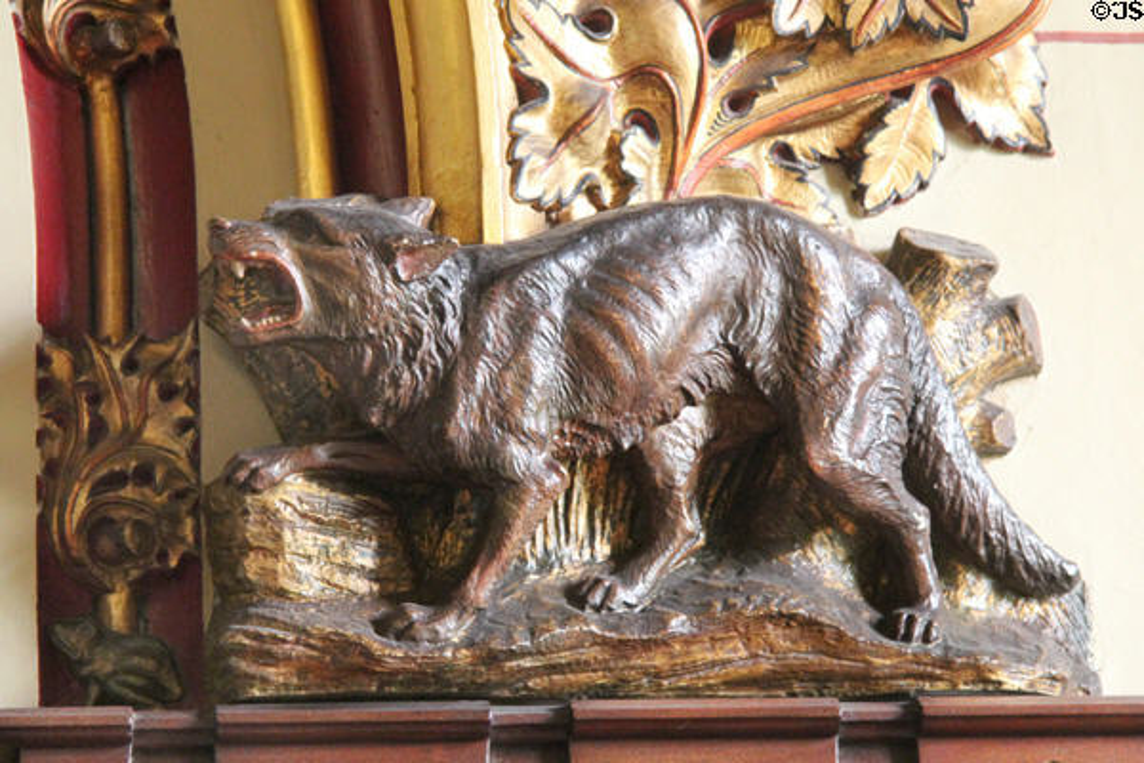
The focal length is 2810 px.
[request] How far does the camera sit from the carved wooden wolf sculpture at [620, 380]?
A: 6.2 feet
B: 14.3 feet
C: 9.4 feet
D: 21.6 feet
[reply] A
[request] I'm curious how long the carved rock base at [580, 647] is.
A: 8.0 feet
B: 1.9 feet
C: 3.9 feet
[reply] B
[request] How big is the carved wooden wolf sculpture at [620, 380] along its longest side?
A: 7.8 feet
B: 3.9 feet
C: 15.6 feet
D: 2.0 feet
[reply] D
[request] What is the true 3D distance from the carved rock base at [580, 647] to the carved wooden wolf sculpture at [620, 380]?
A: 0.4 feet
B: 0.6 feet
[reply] B
